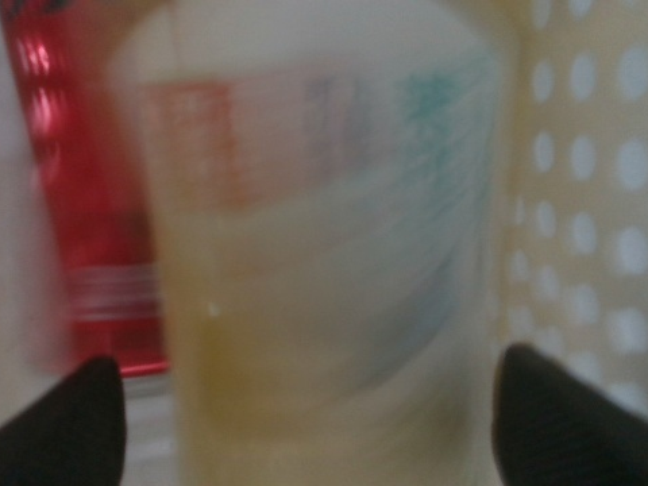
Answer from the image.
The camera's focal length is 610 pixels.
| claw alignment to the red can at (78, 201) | left: 2.8 in / up: 0.6 in |
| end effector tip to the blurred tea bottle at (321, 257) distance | 3.3 in |
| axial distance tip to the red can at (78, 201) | 3.4 in |
